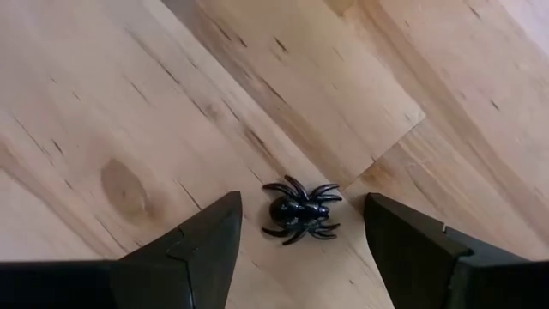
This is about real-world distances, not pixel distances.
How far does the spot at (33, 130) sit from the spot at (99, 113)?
Approx. 2.8 cm.
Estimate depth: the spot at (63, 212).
Approx. 10.9 cm.
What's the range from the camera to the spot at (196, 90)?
Approx. 10.0 cm.
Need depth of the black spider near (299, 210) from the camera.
Approx. 10.1 cm.
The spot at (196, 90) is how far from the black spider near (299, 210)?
Approx. 5.7 cm.
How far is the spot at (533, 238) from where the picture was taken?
Approx. 9.7 cm.
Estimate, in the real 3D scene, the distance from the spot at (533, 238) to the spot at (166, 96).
Approx. 14.1 cm.
